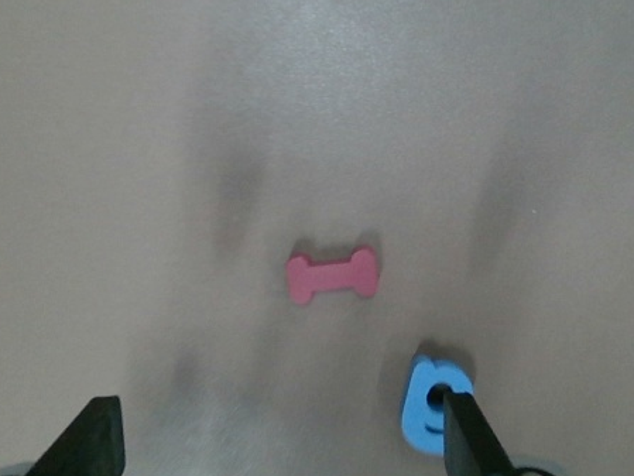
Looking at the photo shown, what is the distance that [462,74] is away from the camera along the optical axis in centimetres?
18.8

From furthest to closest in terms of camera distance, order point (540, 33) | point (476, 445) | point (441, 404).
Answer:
point (441, 404) > point (540, 33) > point (476, 445)

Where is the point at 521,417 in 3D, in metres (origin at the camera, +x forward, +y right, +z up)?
(0.209, 0.077, -0.068)

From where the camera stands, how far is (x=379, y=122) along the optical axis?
0.193 m

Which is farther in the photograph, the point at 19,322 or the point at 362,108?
the point at 19,322

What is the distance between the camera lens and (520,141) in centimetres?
19.1

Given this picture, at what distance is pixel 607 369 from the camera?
0.204 m

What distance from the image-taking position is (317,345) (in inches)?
8.24

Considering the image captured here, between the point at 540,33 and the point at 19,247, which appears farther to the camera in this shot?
the point at 19,247

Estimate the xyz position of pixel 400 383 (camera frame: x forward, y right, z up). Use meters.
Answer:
(0.210, 0.031, -0.055)

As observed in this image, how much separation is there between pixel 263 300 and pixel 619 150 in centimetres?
13.9

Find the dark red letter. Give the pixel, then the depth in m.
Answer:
(332,276), 0.196 m

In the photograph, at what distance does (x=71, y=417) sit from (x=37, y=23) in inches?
5.98

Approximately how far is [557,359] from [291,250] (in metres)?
0.107

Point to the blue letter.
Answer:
[434,400]

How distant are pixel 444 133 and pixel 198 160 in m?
0.089

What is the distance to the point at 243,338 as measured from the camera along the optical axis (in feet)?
0.691

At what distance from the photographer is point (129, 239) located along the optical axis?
20.7cm

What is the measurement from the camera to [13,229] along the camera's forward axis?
209 mm
